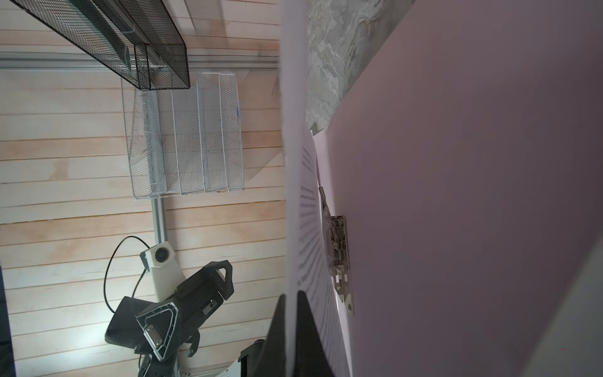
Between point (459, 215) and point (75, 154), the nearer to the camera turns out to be point (459, 215).
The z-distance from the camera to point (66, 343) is 72 centimeters.
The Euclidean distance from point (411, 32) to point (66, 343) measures 117 centimeters.
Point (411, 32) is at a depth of 12 centimeters.
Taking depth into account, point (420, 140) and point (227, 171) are 60 centimeters apart.
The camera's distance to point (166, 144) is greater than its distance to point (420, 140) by 57 centimeters.
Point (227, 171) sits 66 centimeters from the camera.
